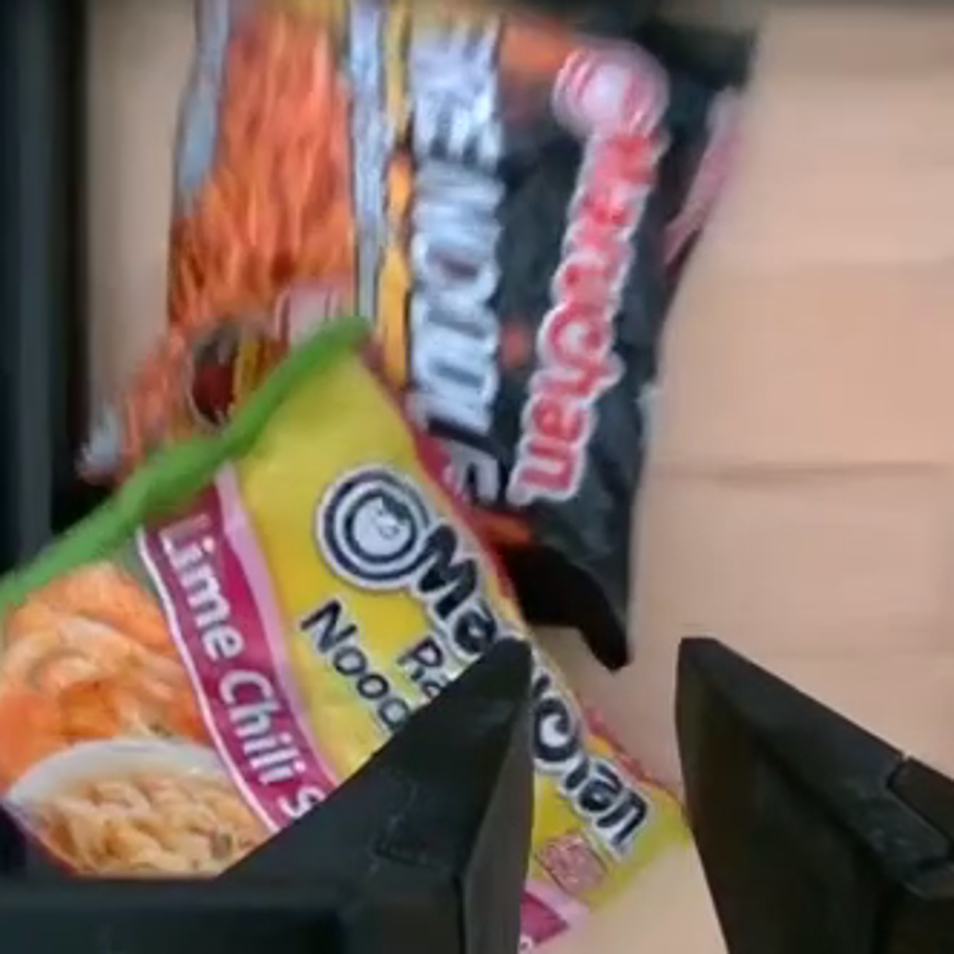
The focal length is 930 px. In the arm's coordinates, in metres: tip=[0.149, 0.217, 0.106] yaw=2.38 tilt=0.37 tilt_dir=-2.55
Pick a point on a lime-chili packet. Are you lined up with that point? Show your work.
Lime-chili packet: pixel (170, 679)
Going straight down, the gripper lands at: (542, 621)
Offset right in the picture ≈ -0.069 m
Offset up in the picture ≈ -0.007 m
Picture right, in the arm's axes = (cos(yaw), sin(yaw)) = (cos(2.38), sin(2.38)) = (-0.724, 0.690)
Picture up, in the arm's axes = (-sin(yaw), cos(yaw)) = (-0.690, -0.724)
Move = offset right × picture right + offset up × picture up = -0.069 × (-0.724, 0.690) + (-0.007) × (-0.690, -0.724) = (0.055, -0.043) m
Target = tip + move = (0.149, 0.217) + (0.055, -0.043) = (0.204, 0.174) m
Length of the move = √(0.055² + (-0.043)²) = 0.070 m
Lined up (within 0.02 m)? 0.070 ≥ 0.02, so no
